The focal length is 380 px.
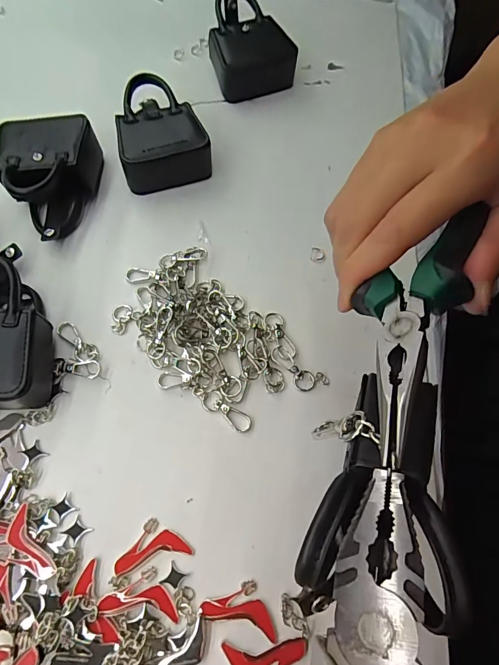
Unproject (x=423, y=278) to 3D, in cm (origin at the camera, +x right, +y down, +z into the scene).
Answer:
(7.4, -2.2, 16.8)

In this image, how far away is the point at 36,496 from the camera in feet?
0.765

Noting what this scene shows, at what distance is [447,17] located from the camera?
0.485m

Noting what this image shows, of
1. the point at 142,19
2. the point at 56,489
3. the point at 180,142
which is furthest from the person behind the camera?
the point at 142,19

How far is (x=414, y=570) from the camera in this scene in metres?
0.123

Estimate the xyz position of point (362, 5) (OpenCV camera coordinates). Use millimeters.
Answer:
(132, -383, 494)

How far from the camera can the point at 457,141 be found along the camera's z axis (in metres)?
0.162

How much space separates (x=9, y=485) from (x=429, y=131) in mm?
295

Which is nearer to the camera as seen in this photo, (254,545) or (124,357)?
(254,545)

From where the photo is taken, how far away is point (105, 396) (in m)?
0.265

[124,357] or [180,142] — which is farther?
[180,142]

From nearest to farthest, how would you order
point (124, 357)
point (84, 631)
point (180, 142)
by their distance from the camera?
point (84, 631)
point (124, 357)
point (180, 142)

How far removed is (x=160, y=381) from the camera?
0.271 metres

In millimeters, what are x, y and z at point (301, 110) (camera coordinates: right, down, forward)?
(54, -229, 426)

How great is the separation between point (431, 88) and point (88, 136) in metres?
0.346

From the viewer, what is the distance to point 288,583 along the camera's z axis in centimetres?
21.7

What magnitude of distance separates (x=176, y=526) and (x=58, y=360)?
0.145 m

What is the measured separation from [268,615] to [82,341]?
22.2 cm

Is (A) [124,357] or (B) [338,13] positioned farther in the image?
(B) [338,13]

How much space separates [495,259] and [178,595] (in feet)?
0.789

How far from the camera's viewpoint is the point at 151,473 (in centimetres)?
24.2

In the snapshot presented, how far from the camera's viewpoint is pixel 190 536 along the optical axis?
22.8cm

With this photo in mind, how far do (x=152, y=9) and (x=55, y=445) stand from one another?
0.515 m
